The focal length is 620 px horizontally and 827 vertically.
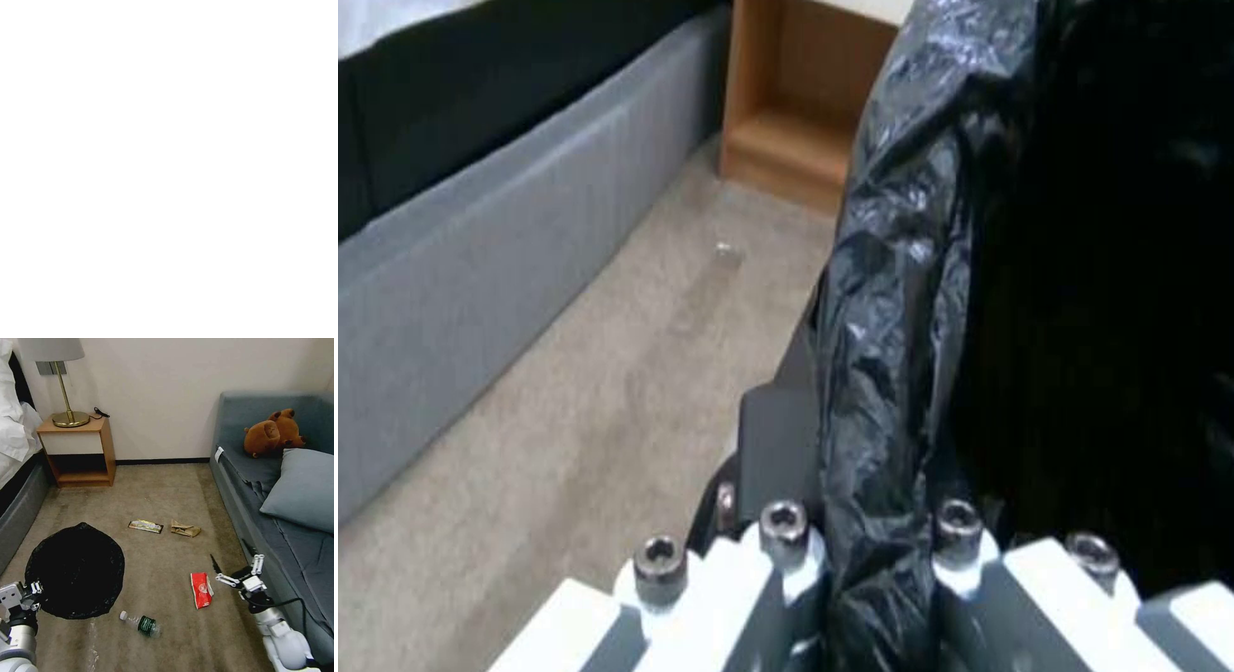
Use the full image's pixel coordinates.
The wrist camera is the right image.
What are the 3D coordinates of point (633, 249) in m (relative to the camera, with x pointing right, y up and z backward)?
(-0.237, 0.100, -0.963)

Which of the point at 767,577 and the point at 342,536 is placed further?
the point at 342,536

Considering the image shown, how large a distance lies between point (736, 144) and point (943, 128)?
42.91 inches

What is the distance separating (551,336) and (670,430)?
0.646 feet

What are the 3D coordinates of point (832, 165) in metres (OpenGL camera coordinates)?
(0.087, 0.236, -1.157)

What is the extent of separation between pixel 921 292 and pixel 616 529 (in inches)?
21.95

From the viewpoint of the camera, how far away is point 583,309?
0.836m

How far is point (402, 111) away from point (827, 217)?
2.426 feet

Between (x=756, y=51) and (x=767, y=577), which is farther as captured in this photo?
(x=756, y=51)

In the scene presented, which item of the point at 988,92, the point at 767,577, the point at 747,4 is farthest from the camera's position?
the point at 747,4

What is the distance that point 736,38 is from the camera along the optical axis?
3.558 ft

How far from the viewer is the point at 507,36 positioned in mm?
651

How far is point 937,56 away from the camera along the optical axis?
0.400 ft

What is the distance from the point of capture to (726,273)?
0.968m

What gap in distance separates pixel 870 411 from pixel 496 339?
2.243 ft

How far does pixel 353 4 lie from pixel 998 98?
0.472m

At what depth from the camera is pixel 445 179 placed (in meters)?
0.613

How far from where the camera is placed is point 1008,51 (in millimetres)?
123

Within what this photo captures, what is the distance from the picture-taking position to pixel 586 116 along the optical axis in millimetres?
802

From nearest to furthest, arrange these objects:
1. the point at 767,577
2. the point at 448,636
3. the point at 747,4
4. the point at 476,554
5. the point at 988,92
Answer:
the point at 767,577
the point at 988,92
the point at 448,636
the point at 476,554
the point at 747,4

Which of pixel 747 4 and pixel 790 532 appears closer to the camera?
pixel 790 532

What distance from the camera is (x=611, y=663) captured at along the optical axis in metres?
0.076

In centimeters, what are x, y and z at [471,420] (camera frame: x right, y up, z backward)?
(-34.5, -6.9, -66.6)
